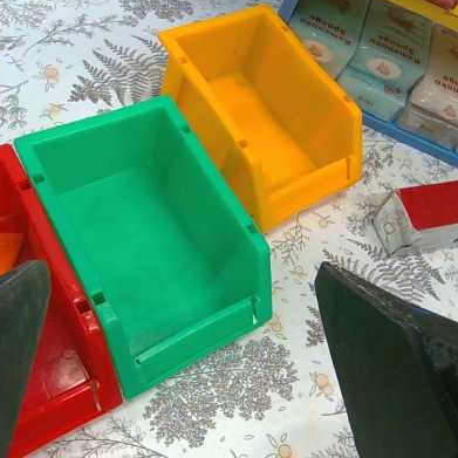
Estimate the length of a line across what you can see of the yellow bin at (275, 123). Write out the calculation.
True size ≈ 18.3 cm
Edge pixels: (205, 21), (328, 195)
Size in the image = √((328 - 205)² + (195 - 21)²) = 213 px
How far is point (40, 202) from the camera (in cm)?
28.8
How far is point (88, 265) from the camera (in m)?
0.275
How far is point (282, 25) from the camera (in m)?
0.414
